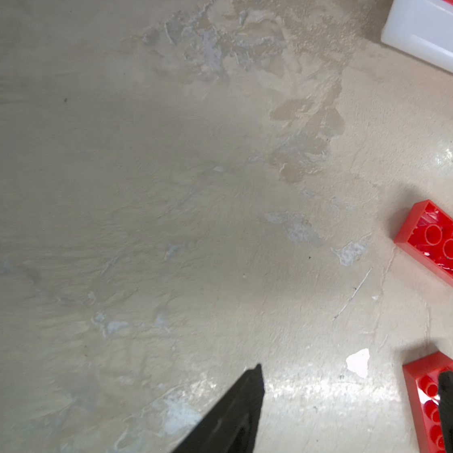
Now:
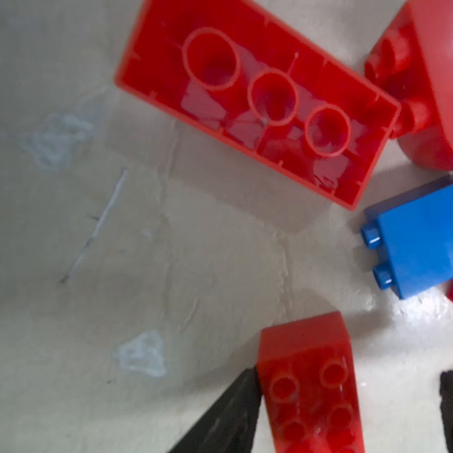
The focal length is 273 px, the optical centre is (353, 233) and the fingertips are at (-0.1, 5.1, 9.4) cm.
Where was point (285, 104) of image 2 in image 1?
out of view
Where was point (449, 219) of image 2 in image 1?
out of view
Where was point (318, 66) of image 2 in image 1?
out of view
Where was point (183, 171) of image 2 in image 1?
[393, 270]
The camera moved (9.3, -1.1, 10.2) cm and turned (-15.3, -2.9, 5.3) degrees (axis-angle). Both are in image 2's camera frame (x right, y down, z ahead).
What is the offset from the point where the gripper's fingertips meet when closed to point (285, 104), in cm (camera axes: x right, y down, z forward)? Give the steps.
Match in image 1: out of view, so can't triangulate
Estimated depth ≈ 8.2 cm
Right of the camera ≈ -2.1 cm
Down from the camera ≈ -3.6 cm
Offset = (right, down, depth) − fingertips = (-2.1, -3.6, 8.2) − (-0.1, 5.1, 9.4) = (-2.0, -8.7, -1.2) cm
If I closed now, would that point be between the fingertips? no
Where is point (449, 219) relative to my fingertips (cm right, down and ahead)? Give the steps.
Match in image 1: out of view, so can't triangulate
Estimated depth ≈ 9.9 cm
Right of the camera = (x − centre x) × depth / focal length = (449 − 353) × 9.9 / 273 = 3.5 cm
Down from the camera = (y − centre y) × depth / focal length = (219 − 233) × 9.9 / 273 = -0.5 cm
Offset = (right, down, depth) − fingertips = (3.5, -0.5, 9.9) − (-0.1, 5.1, 9.4) = (3.6, -5.6, 0.5) cm
If I closed now, would that point be between the fingertips? no
